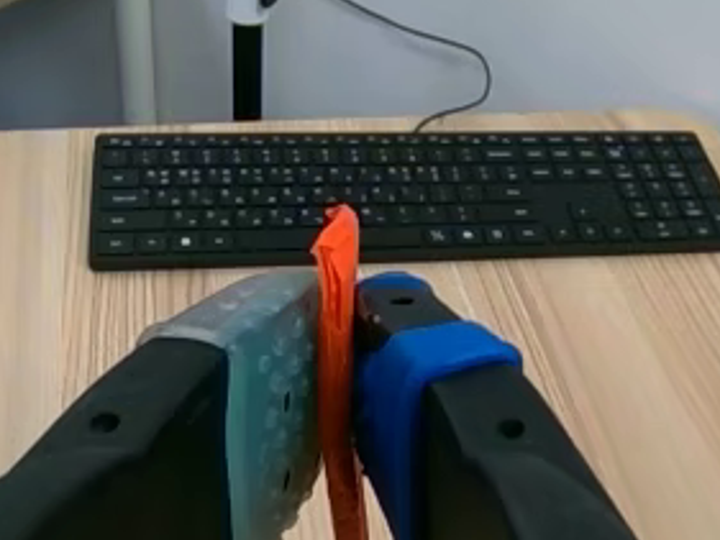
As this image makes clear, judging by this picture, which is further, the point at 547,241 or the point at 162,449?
the point at 547,241

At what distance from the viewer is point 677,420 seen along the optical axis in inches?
21.17

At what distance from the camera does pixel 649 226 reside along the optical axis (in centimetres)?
64.1

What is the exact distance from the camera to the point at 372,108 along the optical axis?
936 millimetres

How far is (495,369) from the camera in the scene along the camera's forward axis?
0.101m

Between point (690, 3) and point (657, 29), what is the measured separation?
0.033 meters

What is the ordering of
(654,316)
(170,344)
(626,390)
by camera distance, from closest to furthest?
(170,344) → (626,390) → (654,316)

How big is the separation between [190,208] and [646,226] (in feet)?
0.947

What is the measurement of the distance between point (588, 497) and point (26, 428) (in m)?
0.467

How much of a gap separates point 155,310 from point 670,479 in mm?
294

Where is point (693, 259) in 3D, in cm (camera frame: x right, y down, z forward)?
(21.7, -0.7, 63.9)

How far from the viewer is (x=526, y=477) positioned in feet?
0.264

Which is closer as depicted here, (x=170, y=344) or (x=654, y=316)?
(x=170, y=344)

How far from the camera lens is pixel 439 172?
661mm

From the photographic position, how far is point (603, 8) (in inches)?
29.94

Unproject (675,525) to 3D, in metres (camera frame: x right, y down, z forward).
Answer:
(0.157, 0.128, 0.487)

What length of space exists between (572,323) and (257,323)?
0.499m

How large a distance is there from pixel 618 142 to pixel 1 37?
25.23 inches

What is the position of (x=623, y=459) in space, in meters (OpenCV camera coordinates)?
(0.138, 0.099, 0.515)

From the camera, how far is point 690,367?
0.567 metres

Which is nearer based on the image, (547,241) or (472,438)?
(472,438)

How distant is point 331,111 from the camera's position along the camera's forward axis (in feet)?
3.167

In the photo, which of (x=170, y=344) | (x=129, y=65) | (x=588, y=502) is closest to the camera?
(x=588, y=502)
